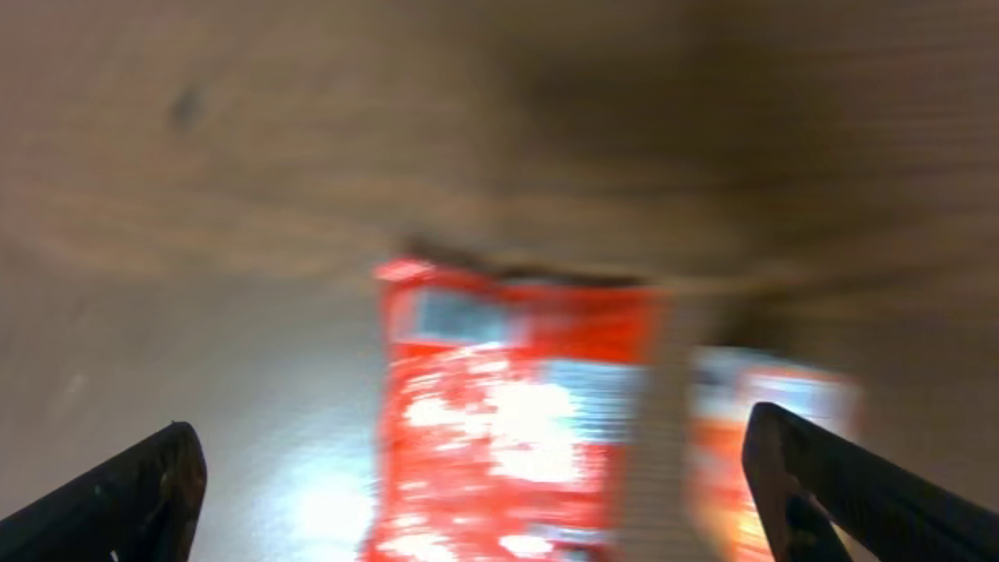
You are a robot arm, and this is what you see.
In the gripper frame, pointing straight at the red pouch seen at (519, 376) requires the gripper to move down.
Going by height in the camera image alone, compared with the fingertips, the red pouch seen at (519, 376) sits higher.
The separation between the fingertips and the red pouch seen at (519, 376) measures 11.6 centimetres.
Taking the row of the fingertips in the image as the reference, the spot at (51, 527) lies below it.
